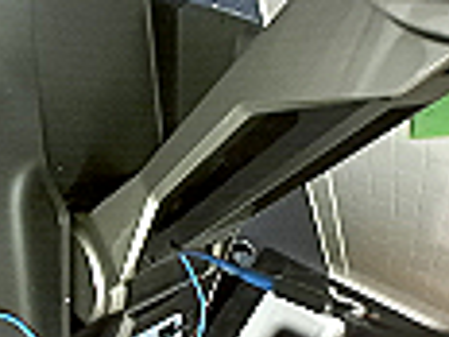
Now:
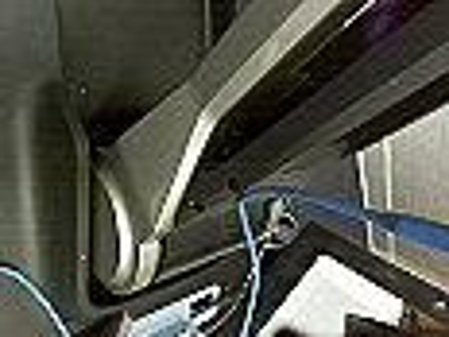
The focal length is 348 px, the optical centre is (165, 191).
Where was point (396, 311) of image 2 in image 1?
[343, 324]
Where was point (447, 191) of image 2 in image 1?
[382, 212]
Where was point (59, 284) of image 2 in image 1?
[47, 323]
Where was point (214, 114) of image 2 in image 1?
[157, 197]
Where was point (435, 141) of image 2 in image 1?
[366, 170]
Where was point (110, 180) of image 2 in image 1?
[86, 239]
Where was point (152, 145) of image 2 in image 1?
[116, 216]
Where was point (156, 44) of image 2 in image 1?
[117, 125]
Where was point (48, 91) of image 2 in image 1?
[35, 175]
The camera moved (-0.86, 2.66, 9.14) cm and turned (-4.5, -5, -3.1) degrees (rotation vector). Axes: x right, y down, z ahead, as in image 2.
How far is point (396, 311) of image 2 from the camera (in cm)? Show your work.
In image 1: (343, 324)
Lens distortion: small
With the camera's turn undone = (343, 324) rotated by (4.5, 5, 3.1) degrees = (370, 309)
Shift in x = 370 - 396 = -26 px
Pixels from centre = 370 - 165 = 205 px
Depth = (focal length × move right - pixels from centre × move ahead) / shift = (348 × (-0.86) - 205 × 9.14) / (-26) = (-299.28 - 1873.7) / (-26) = -2172.98 / (-26) = 83.6 cm
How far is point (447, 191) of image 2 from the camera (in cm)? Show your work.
In image 1: (382, 212)
Lens distortion: small
With the camera's turn undone = (382, 212) rotated by (4.5, 5, 3.1) degrees = (425, 198)
Shift in x = 425 - 447 = -22 px
Pixels from centre = 425 - 165 = 260 px
Depth = (focal length × move right - pixels from centre × move ahead) / shift = (348 × (-0.86) - 260 × 9.14) / (-22) = (-299.28 - 2376.4) / (-22) = -2675.68 / (-22) = 121.6 cm
